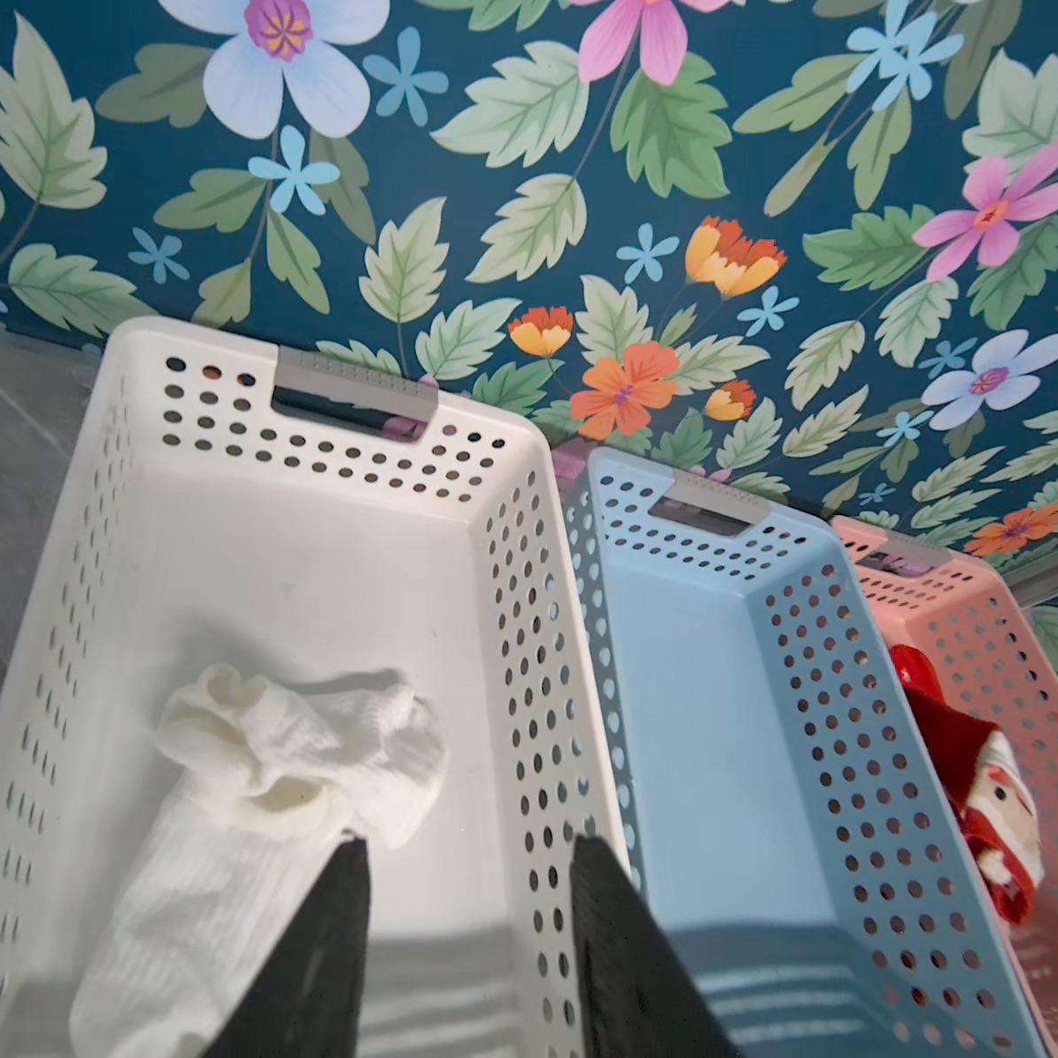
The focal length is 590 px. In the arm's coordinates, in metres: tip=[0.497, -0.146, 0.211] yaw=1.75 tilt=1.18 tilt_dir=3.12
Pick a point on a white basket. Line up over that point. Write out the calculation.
White basket: at (283, 545)
Where the gripper would land: (272, 959)
Offset right in the picture: about -0.032 m
Offset up in the picture: about 0.168 m
Picture right, in the arm's axes = (cos(yaw), sin(yaw)) = (cos(1.75), sin(1.75)) = (-0.178, 0.984)
Picture up, in the arm's axes = (-sin(yaw), cos(yaw)) = (-0.984, -0.178)
Move = offset right * picture right + offset up * picture up = -0.032 * (-0.178, 0.984) + 0.168 * (-0.984, -0.178) = (-0.160, -0.061) m
Target = tip + move = (0.497, -0.146) + (-0.160, -0.061) = (0.337, -0.207) m
Length of the move = sqrt((-0.160)^2 + (-0.061)^2) = 0.171 m
Lined up before moving (within 0.02 m)? 0.171 >= 0.02, so no
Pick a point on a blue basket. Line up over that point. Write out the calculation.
Blue basket: at (806, 875)
Where the gripper would land: (272, 959)
Offset right in the picture: about 0.305 m
Offset up in the picture: about 0.047 m
Picture right, in the arm's axes = (cos(yaw), sin(yaw)) = (cos(1.75), sin(1.75)) = (-0.178, 0.984)
Picture up, in the arm's axes = (-sin(yaw), cos(yaw)) = (-0.984, -0.178)
Move = offset right * picture right + offset up * picture up = 0.305 * (-0.178, 0.984) + 0.047 * (-0.984, -0.178) = (-0.101, 0.292) m
Target = tip + move = (0.497, -0.146) + (-0.101, 0.292) = (0.396, 0.146) m
Length of the move = sqrt((-0.101)^2 + 0.292^2) = 0.309 m
Lined up before moving (within 0.02 m)? 0.309 >= 0.02, so no
